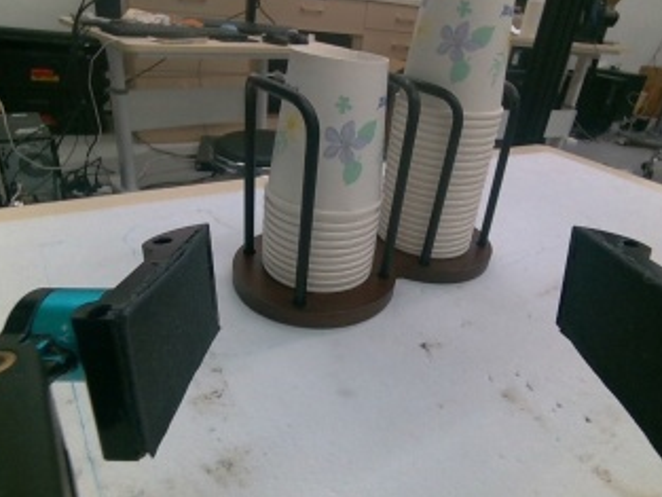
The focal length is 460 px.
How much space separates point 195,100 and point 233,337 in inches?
69.37

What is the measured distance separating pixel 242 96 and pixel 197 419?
1.907 meters

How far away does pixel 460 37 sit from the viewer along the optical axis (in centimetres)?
26.1

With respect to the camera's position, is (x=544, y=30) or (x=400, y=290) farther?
(x=544, y=30)

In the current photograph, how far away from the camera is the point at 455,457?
0.198 meters

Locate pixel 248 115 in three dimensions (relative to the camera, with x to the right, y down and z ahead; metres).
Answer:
(-0.046, -0.075, 0.258)

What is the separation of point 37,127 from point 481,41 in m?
1.568

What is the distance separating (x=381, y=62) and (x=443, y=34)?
58mm

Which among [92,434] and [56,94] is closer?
[92,434]

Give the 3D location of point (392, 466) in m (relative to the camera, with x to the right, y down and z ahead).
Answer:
(0.026, 0.092, 0.192)

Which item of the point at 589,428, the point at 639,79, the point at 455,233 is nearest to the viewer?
the point at 589,428

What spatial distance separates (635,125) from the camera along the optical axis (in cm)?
394.3

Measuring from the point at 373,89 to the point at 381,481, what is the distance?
0.183m

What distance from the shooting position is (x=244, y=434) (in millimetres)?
199

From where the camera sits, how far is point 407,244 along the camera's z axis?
1.070 feet

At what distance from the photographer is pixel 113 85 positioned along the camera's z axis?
158.5cm

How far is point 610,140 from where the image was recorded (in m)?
3.626

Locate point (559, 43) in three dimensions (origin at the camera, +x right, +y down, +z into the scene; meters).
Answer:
(0.646, -0.580, 1.265)

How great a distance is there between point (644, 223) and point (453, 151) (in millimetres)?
319

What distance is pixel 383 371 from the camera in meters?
0.240

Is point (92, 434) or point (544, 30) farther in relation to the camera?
point (544, 30)

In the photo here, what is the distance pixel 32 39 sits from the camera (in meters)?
2.177

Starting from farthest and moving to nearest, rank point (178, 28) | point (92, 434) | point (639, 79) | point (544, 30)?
point (639, 79) > point (178, 28) > point (544, 30) > point (92, 434)
